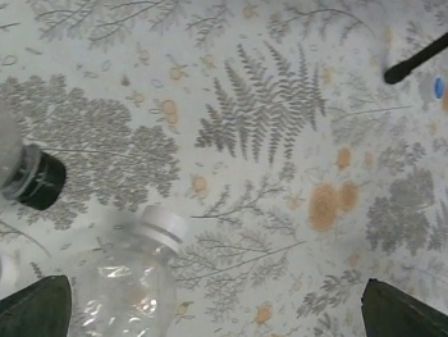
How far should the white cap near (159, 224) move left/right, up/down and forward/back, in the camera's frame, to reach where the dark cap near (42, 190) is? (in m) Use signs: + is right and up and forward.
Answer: -0.054, 0.017, -0.042
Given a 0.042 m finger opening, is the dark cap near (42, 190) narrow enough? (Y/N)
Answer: Y
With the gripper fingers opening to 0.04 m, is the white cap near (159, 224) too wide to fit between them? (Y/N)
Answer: N
